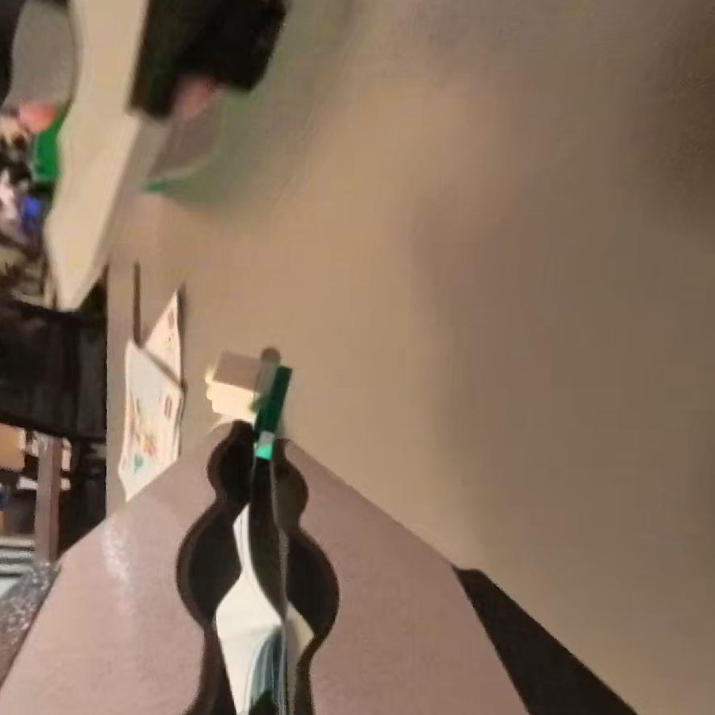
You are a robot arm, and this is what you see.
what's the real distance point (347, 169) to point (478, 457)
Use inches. 5.6 in
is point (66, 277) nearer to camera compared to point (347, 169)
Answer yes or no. yes
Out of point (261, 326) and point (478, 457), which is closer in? point (478, 457)
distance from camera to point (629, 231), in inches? 6.0 in
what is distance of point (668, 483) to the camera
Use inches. 5.1 in
